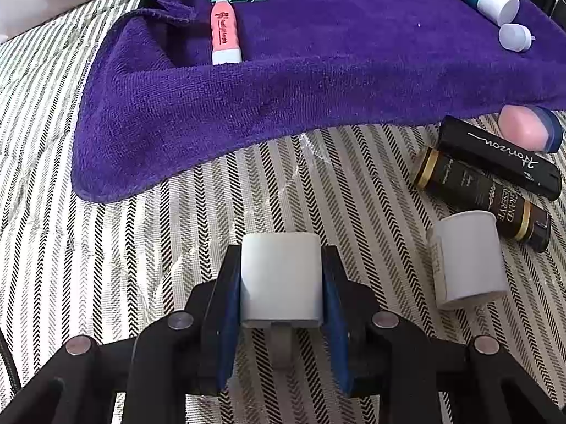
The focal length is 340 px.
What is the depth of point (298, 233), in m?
0.107
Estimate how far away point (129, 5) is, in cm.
25.1
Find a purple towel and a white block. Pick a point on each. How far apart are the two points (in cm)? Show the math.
Purple towel: pixel (358, 33), depth ~ 20.9 cm
White block: pixel (281, 271), depth ~ 10.1 cm
Difference across the image ~ 13.3 cm
Depth difference = 20.9 - 10.1 = 10.8 cm
Distance = sqrt(difference across the image**2 + depth difference**2) = sqrt(13.3**2 + 10.8**2) = 17.1 cm
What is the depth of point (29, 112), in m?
0.175
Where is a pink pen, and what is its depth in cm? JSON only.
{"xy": [226, 51], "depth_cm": 17.6}
